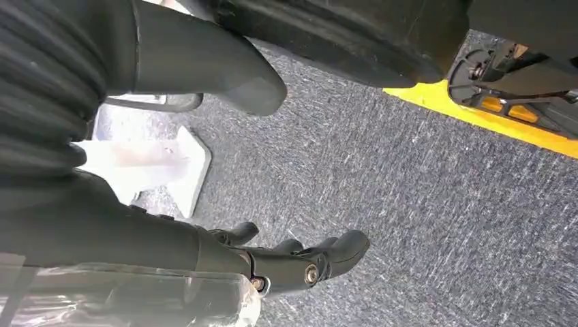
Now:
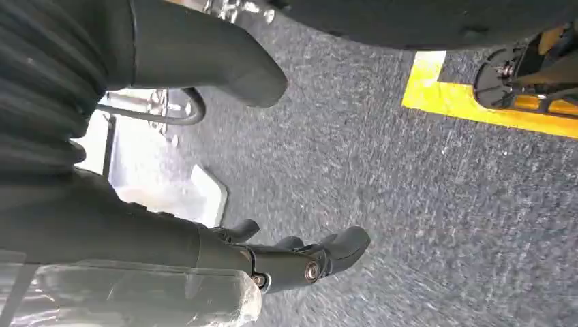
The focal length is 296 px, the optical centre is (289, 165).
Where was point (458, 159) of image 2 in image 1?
[425, 148]
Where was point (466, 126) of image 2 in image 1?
[437, 118]
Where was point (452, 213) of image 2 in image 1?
[412, 198]
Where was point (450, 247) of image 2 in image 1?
[407, 228]
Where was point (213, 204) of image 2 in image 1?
[197, 166]
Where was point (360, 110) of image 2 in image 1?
[344, 90]
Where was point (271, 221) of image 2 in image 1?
[250, 187]
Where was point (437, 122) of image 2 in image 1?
[413, 111]
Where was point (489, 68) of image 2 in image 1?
[464, 66]
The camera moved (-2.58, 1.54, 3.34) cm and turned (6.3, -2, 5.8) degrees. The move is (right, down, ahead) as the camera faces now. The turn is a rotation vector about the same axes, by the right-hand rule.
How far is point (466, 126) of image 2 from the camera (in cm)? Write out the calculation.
Match in image 1: (437, 118)
Lens distortion: small
With the camera's turn undone = (437, 118) rotated by (-6.3, 2, -5.8) degrees = (444, 135)
Parallax in x = 444 - 466 = -22 px
Pixels from centre = 444 - 289 = 155 px
Depth = (focal length · move right - pixels from centre · move ahead) / parallax = (296 · (-2.58) - 155 · 3.34) / (-22) = (-763.68 - 517.7) / (-22) = -1281.38 / (-22) = 58.2 cm
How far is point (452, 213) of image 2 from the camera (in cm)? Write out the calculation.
Match in image 1: (412, 198)
Lens distortion: small
With the camera's turn undone = (412, 198) rotated by (-6.3, 2, -5.8) degrees = (431, 219)
Parallax in x = 431 - 452 = -21 px
Pixels from centre = 431 - 289 = 142 px
Depth = (focal length · move right - pixels from centre · move ahead) / parallax = (296 · (-2.58) - 142 · 3.34) / (-21) = (-763.68 - 474.28) / (-21) = -1237.96 / (-21) = 59.0 cm
